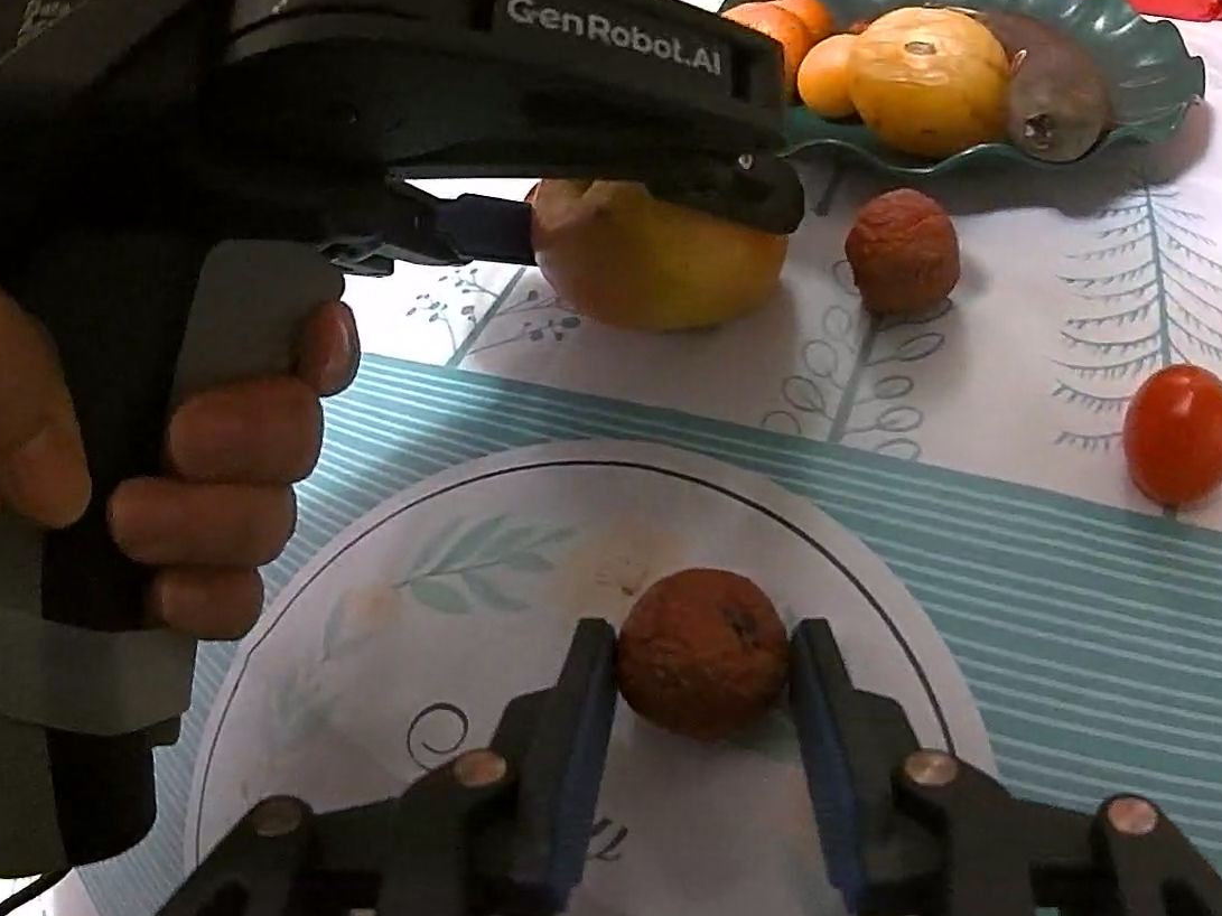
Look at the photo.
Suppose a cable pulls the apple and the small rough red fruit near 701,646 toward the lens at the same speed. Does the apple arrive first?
no
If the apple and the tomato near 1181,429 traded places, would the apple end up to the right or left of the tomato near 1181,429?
right
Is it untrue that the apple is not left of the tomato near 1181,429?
yes
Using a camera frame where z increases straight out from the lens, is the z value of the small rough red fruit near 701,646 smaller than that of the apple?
yes
